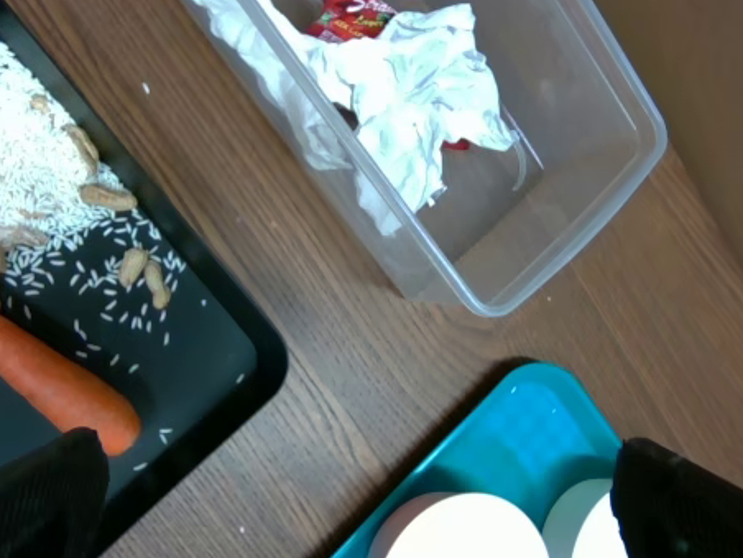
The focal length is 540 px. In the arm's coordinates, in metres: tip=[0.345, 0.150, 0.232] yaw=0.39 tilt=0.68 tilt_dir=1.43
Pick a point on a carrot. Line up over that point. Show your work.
Carrot: at (76, 400)
Where the gripper would land: (208, 369)
Error right in the image ≈ -0.066 m
Error up in the image ≈ -0.013 m
Image right, in the arm's axes = (cos(yaw), sin(yaw)) = (cos(0.39), sin(0.39)) = (0.925, 0.380)
Image up, in the arm's axes = (-sin(yaw), cos(yaw)) = (-0.380, 0.925)
Move = error right × image right + error up × image up = -0.066 × (0.925, 0.380) + (-0.013) × (-0.380, 0.925) = (-0.056, -0.037) m
New position = tip + move = (0.345, 0.150) + (-0.056, -0.037) = (0.289, 0.113) m
Length of the move = √((-0.056)² + (-0.037)²) = 0.067 m
Lined up already (within 0.02 m)? 0.067 ≥ 0.02, so no
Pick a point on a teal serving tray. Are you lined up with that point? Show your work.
Teal serving tray: at (533, 443)
Where the gripper would land: (208, 369)
Error right in the image ≈ 0.235 m
Error up in the image ≈ -0.057 m
Image right, in the arm's axes = (cos(yaw), sin(yaw)) = (cos(0.39), sin(0.39)) = (0.925, 0.380)
Image up, in the arm's axes = (-sin(yaw), cos(yaw)) = (-0.380, 0.925)
Move = error right × image right + error up × image up = 0.235 × (0.925, 0.380) + (-0.057) × (-0.380, 0.925) = (0.239, 0.037) m
New position = tip + move = (0.345, 0.150) + (0.239, 0.037) = (0.584, 0.187) m
Length of the move = √(0.239² + 0.037²) = 0.242 m
Lined up (within 0.02 m)? 0.242 ≥ 0.02, so no
